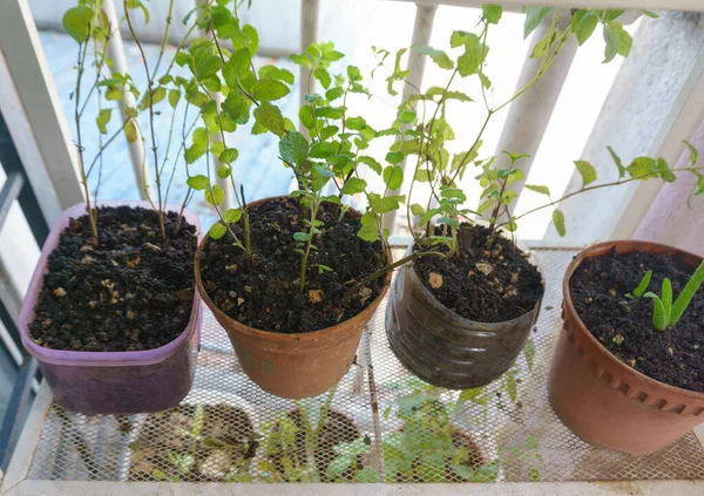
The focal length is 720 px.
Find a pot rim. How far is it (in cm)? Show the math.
Location: (288, 335)
Edges: (198, 289), (372, 312)
Size in pixels = sqrt((372 - 198)**2 + (312 - 289)**2) = 176 px
True size ~ 12.4 cm
Depth = focal length * true size / size in pixels = 720 * 12.4 / 176 = 50.7 cm
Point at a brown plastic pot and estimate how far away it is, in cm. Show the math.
Location: (293, 350)
Edges: (202, 298), (352, 357)
Size in pixels = sqrt((352 - 202)**2 + (357 - 298)**2) = 161 px
True size ~ 12.1 cm
Depth = focal length * true size / size in pixels = 720 * 12.1 / 161 = 54.1 cm
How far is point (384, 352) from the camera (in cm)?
65.4
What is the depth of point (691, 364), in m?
0.54
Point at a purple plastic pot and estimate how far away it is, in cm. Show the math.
Location: (112, 367)
Edges: (39, 259), (161, 409)
Size in pixels = sqrt((161 - 39)**2 + (409 - 259)**2) = 193 px
True size ~ 14.9 cm
Depth = focal length * true size / size in pixels = 720 * 14.9 / 193 = 55.6 cm
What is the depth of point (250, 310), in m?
0.52
